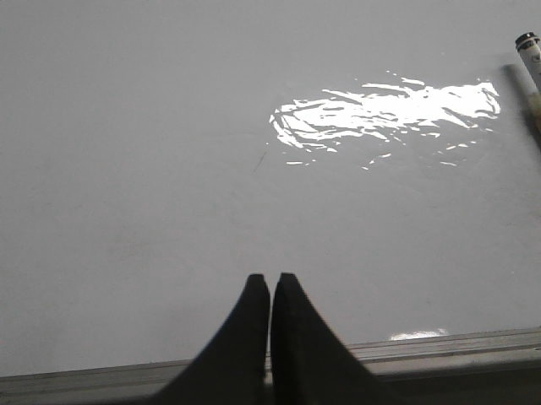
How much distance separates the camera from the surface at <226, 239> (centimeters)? It's 26.5 centimeters away.
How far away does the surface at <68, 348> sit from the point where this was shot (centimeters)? Depth: 24.3 centimeters.
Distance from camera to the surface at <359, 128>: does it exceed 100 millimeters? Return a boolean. True
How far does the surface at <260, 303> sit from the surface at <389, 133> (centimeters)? It's about 22.0 centimeters.
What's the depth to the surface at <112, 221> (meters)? It's roughly 0.272 meters from the lens.
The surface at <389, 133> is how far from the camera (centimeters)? Close to 28.8 centimeters.
